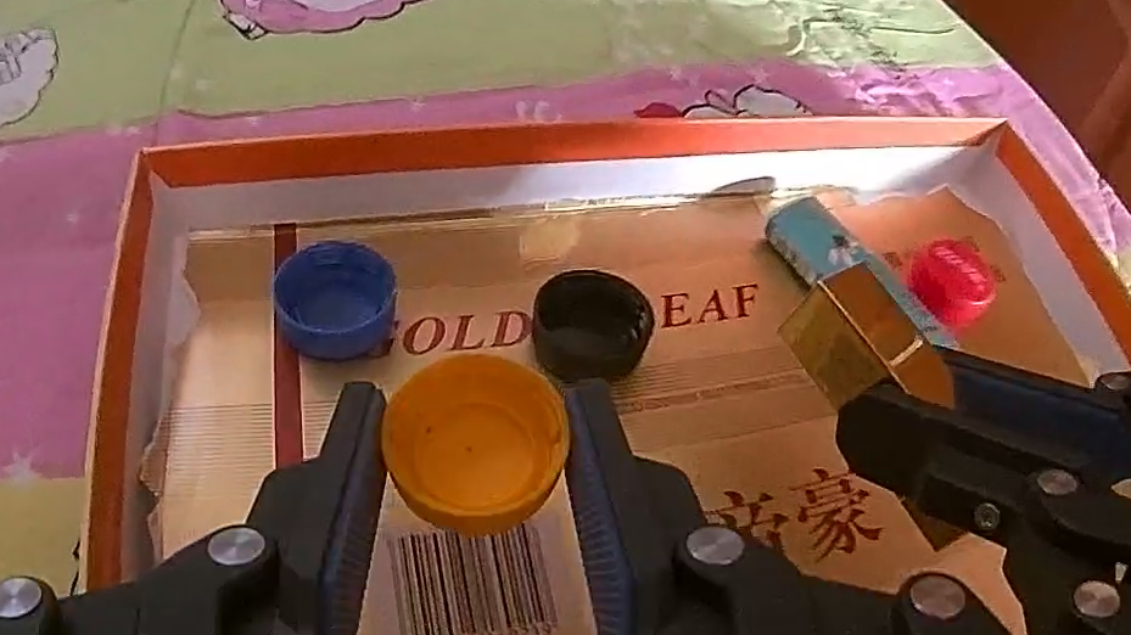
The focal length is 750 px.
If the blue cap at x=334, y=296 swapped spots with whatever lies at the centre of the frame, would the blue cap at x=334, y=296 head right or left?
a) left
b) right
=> b
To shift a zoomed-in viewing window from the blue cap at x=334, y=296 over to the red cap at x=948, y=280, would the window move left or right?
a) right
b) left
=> a
